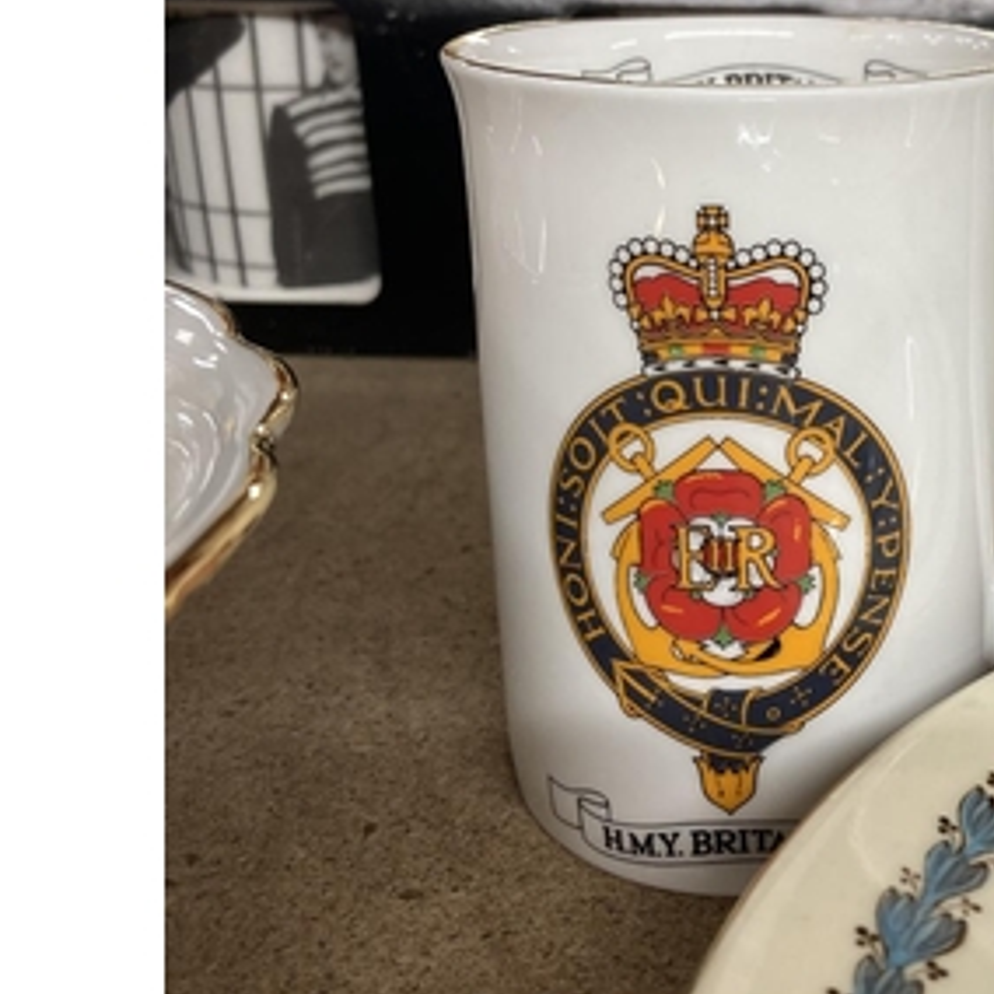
Prompt: Camera distance of the gold rim on mug near x=722, y=19, in millimetres?
Response: 362 mm.

Prompt: How far does the camera sit from the decorated porcelain cup near x=775, y=397, in millimetres?
Response: 317 mm.

